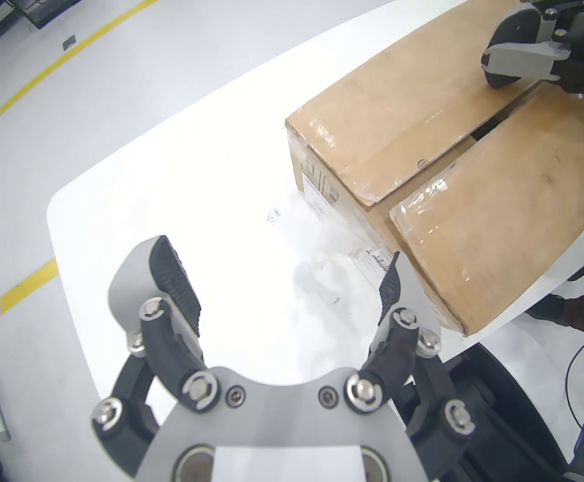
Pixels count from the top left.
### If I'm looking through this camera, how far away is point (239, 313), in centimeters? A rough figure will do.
34 centimeters.

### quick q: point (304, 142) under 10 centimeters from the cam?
No.

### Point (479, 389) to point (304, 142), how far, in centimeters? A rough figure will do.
83 centimeters.

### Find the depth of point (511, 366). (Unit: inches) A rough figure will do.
20 inches.

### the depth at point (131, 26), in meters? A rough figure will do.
1.29 meters.

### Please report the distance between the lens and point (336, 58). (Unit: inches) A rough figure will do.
15 inches.

